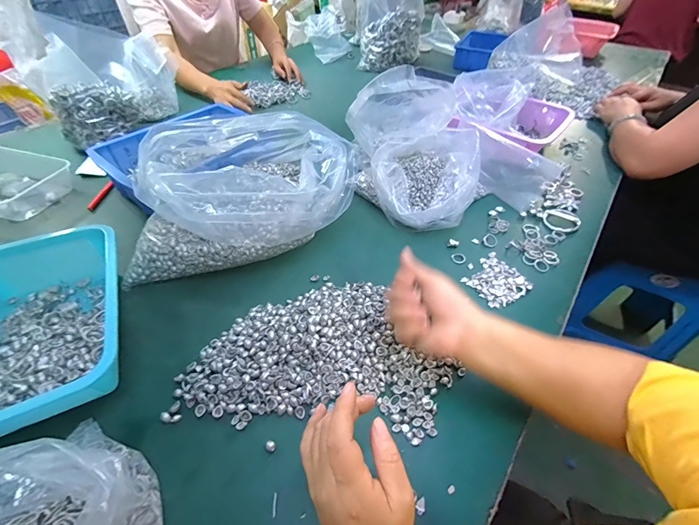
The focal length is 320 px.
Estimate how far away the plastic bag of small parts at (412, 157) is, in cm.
60.7
